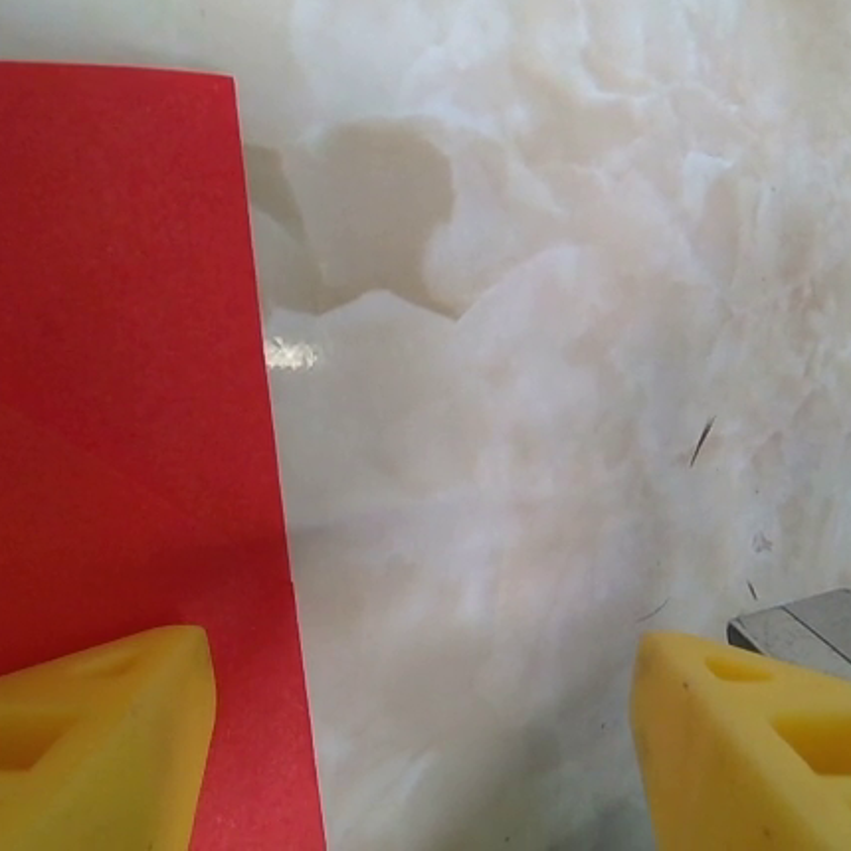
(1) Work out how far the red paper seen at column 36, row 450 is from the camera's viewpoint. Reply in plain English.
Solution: From where the picture was taken, the red paper is about 7.9 cm away.
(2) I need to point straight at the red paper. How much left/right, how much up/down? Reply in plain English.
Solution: The gripper is lined up with the red paper once it moves 4.0 cm left and 3.1 cm up.
